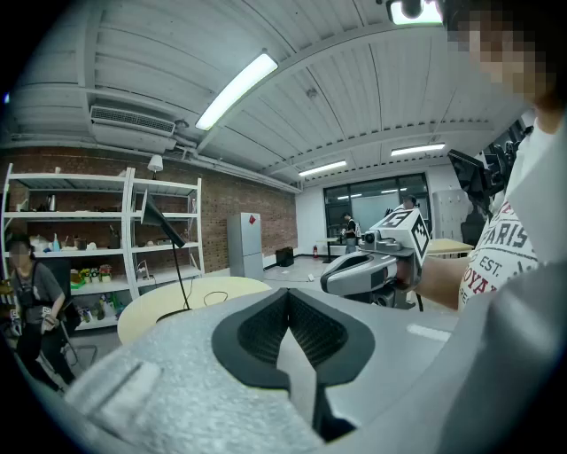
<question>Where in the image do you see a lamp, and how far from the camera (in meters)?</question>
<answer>[163, 218], 0.47 m</answer>
